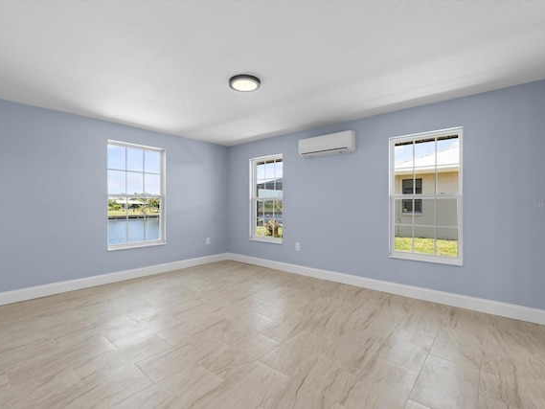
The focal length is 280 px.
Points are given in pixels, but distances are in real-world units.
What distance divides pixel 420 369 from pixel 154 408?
192 cm

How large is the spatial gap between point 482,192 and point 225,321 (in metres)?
3.24

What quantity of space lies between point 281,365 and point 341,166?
3088 millimetres

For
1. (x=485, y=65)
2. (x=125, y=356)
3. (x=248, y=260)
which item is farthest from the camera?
(x=248, y=260)

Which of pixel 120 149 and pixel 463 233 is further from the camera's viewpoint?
pixel 120 149

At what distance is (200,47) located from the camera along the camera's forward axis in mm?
2340

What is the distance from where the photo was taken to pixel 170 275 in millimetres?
4748

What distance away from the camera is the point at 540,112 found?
3012 mm

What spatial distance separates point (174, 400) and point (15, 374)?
1.29 meters

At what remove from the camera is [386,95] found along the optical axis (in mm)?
3391

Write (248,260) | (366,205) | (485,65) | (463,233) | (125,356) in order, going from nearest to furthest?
(125,356) < (485,65) < (463,233) < (366,205) < (248,260)

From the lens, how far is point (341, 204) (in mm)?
4422

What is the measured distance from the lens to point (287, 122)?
4.44m

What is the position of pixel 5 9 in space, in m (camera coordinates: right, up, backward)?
(-1.82, 1.33, -1.85)

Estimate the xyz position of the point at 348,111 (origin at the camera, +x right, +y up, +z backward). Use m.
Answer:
(1.05, 1.30, -3.97)

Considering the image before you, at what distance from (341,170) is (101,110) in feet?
11.8

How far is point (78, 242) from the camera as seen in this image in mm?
3973

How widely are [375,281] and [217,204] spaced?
3462 millimetres

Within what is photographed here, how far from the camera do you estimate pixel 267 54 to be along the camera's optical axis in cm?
246

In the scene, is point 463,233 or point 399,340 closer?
point 399,340

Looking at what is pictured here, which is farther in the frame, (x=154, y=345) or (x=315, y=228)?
(x=315, y=228)

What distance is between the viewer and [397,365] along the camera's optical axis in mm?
2222

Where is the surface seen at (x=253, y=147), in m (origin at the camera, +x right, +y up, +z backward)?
(-0.40, 1.15, -5.71)
